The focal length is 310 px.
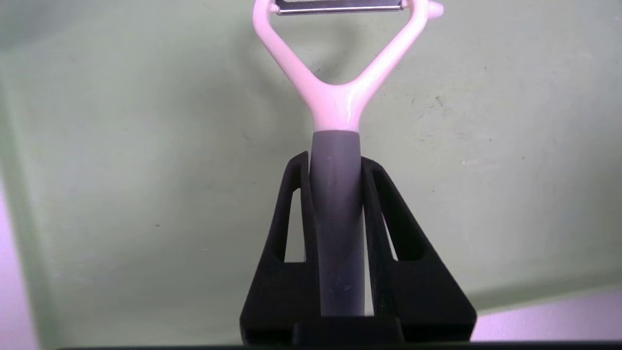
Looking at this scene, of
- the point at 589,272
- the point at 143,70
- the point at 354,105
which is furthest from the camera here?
the point at 143,70

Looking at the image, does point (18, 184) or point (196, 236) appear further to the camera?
point (18, 184)

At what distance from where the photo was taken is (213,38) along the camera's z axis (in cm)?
19.5

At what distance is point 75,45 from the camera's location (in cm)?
21.0

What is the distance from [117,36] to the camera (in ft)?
0.672

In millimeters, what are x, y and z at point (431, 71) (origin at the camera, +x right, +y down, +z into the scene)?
(69, -60, 176)

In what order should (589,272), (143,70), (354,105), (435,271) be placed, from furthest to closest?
(143,70)
(589,272)
(354,105)
(435,271)

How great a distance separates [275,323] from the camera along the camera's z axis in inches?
2.66

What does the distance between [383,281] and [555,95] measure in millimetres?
159

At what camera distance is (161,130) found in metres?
0.200

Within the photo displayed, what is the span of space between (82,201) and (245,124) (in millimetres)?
124

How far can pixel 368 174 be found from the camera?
116 millimetres

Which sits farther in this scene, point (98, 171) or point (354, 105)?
point (98, 171)

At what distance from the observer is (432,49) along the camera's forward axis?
6.95 inches

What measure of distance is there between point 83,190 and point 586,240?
302mm

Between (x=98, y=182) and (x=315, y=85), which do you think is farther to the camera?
(x=98, y=182)

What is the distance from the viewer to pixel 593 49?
165 millimetres

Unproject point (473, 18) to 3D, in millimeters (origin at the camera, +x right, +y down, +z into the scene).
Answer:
(91, -89, 174)

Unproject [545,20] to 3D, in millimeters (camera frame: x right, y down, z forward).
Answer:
(128, -85, 168)

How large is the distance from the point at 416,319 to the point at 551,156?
151mm

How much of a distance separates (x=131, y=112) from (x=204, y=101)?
0.051 m

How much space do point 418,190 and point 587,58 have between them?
0.369 ft

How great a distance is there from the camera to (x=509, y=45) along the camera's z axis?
17.1 cm
